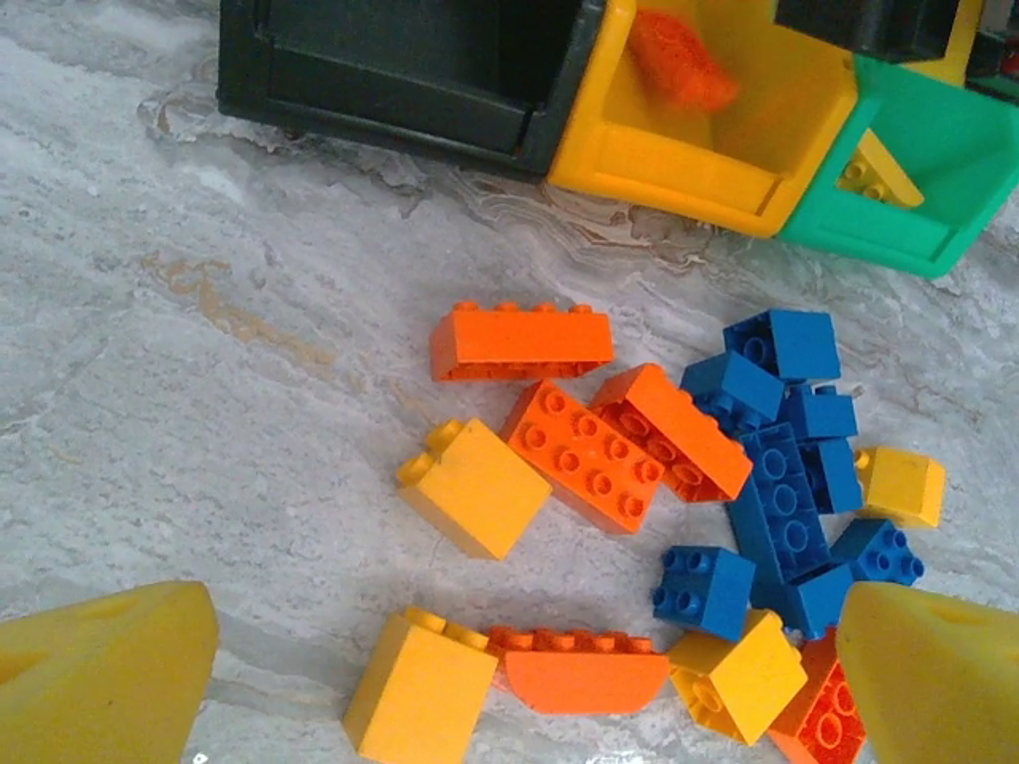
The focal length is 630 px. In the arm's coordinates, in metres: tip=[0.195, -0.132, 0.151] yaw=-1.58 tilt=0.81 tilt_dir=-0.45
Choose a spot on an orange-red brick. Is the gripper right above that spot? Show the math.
Orange-red brick: at (677, 54)
Going straight down, the gripper lands at: (362, 582)
Error right in the image ≈ 0.136 m
Error up in the image ≈ 0.252 m
Image right, in the arm's axes = (cos(yaw), sin(yaw)) = (cos(-1.58), sin(-1.58)) = (-0.009, -1.000)
Image up, in the arm's axes = (-sin(yaw), cos(yaw)) = (1.000, -0.009)
Move = error right * image right + error up * image up = 0.136 * (-0.009, -1.000) + 0.252 * (1.000, -0.009) = (0.251, -0.138) m
Target = tip + move = (0.195, -0.132) + (0.251, -0.138) = (0.446, -0.270) m
Distance to move = sqrt(0.251^2 + (-0.138)^2) = 0.286 m
Lined up (within 0.02 m)? 0.286 >= 0.02, so no
